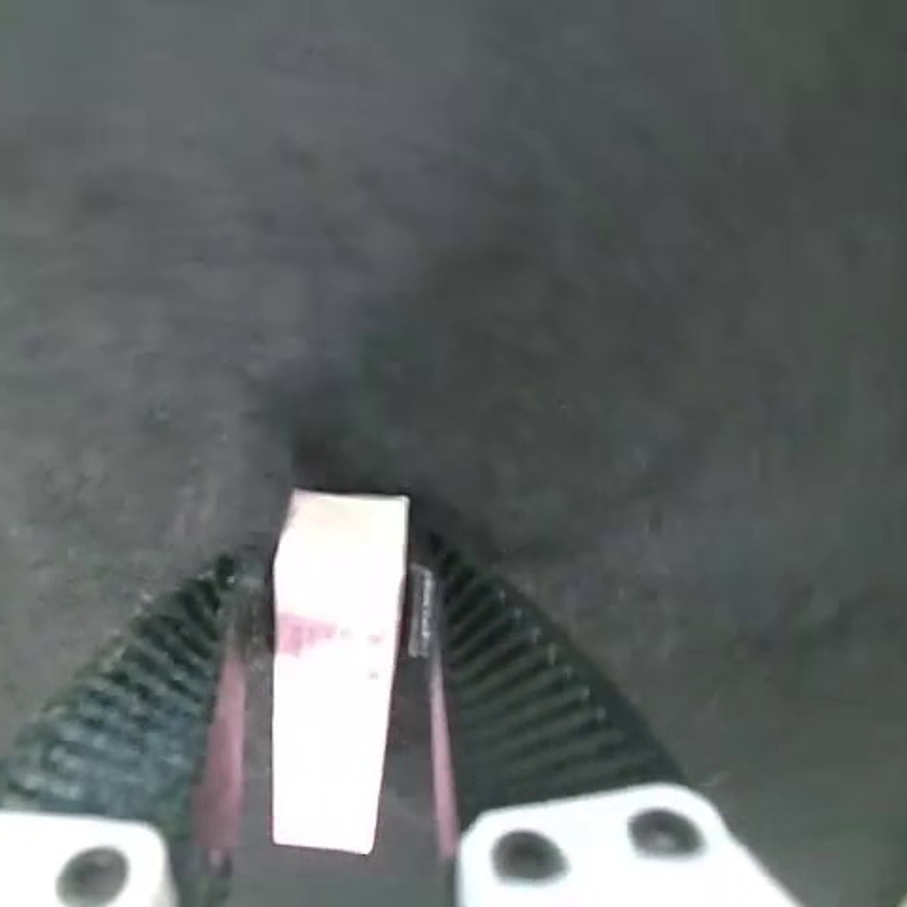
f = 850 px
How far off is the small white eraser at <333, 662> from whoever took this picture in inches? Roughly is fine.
5 inches
